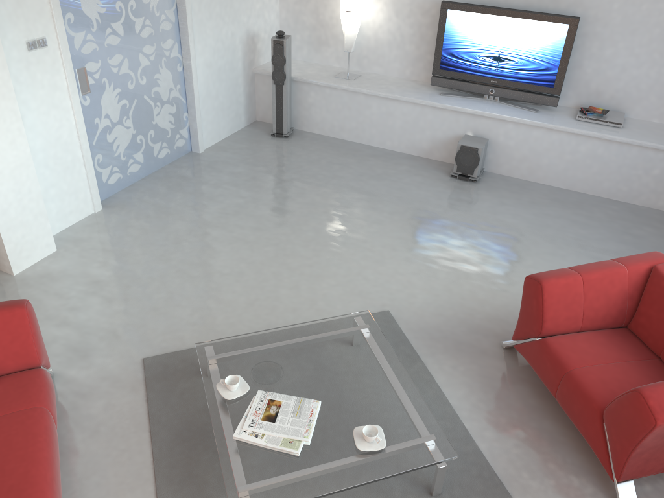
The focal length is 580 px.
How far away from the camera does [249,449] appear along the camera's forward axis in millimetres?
2760

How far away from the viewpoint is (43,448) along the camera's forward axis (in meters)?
2.62

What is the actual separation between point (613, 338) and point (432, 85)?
3952mm

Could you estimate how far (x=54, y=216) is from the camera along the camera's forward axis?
188 inches

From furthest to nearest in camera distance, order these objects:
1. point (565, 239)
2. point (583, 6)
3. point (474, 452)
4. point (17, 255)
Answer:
point (583, 6)
point (565, 239)
point (17, 255)
point (474, 452)

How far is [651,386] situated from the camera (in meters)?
2.67

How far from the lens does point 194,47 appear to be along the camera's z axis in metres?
5.75

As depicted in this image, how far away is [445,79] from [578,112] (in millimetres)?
1416

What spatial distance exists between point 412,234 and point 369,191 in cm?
85

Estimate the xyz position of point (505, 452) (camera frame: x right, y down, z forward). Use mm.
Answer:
(950, 1117, 3150)

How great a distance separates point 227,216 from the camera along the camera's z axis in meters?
5.18

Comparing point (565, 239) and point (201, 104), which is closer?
point (565, 239)

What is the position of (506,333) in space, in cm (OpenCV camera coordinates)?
(121, 59, 398)

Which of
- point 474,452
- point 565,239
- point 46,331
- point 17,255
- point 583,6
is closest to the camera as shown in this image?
point 474,452

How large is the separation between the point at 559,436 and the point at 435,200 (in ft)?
9.22

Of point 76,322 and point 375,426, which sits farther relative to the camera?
point 76,322

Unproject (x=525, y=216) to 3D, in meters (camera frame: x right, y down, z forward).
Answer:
(1.81, -0.30, 5.38)

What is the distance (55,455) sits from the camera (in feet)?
8.77

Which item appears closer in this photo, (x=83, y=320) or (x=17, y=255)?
(x=83, y=320)

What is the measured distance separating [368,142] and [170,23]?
2.46 metres

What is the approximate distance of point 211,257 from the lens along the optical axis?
4632mm

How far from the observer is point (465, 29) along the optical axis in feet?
19.5

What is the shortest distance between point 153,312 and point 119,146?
2.05 metres
